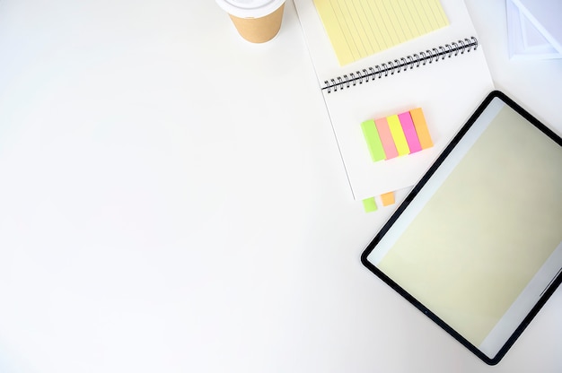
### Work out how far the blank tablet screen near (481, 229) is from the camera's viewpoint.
89.6 centimeters

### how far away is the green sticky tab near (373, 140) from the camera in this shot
88.5 centimeters

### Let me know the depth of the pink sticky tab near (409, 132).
88.8 centimeters

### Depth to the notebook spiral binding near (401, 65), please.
88.8 centimeters

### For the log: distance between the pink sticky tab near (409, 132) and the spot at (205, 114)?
25.8 centimeters

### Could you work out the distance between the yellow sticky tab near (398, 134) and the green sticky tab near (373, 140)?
3.3 centimeters

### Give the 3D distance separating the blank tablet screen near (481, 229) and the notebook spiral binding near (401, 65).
23.1 centimeters

